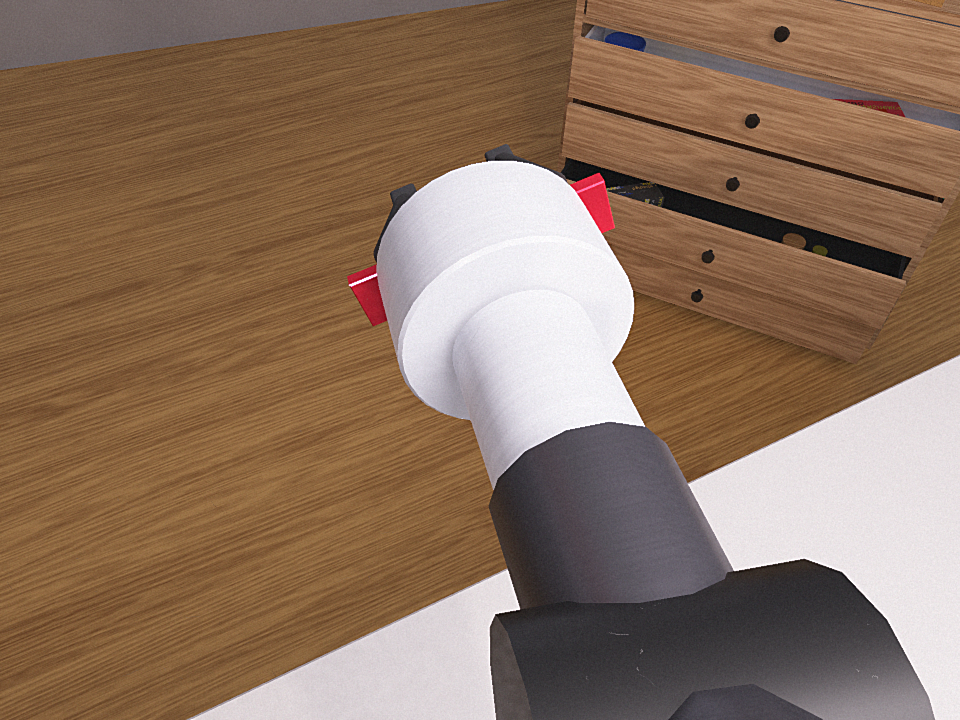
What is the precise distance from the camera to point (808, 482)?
2.001ft

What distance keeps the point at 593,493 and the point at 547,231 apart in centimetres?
8.5

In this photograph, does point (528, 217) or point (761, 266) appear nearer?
point (528, 217)

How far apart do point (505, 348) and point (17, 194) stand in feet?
7.75

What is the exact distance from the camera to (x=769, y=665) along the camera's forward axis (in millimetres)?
153

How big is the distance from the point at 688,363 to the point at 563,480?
1.73 metres

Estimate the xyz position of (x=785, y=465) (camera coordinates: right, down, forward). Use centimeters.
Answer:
(22.9, 7.9, 61.9)

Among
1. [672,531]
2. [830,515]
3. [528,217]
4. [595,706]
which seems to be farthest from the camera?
[830,515]

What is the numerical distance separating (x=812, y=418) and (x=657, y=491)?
171.3 centimetres

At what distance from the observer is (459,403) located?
10.95 inches

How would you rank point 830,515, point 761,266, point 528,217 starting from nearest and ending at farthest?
1. point 528,217
2. point 830,515
3. point 761,266

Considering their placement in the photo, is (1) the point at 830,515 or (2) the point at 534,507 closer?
(2) the point at 534,507

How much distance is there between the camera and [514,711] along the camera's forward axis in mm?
167

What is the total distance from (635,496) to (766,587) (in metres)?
0.03

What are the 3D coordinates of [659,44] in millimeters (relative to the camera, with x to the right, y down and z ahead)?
(380, -667, 1746)

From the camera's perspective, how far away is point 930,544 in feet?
1.90

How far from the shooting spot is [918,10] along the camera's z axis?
139.6cm

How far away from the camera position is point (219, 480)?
1623mm

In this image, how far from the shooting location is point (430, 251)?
248 millimetres

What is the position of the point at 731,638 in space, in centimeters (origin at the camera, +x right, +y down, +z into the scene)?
(4.8, 5.3, 15.7)

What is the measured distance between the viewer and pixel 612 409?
0.21m

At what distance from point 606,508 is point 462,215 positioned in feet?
0.34

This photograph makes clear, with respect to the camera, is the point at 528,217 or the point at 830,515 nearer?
the point at 528,217
